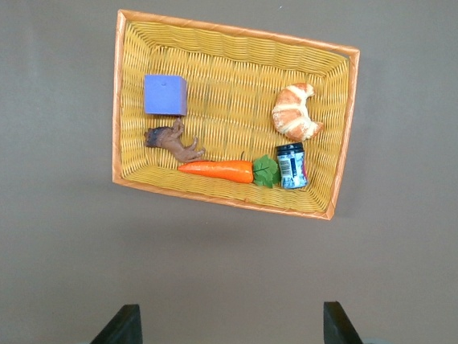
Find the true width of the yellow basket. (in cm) 39.7
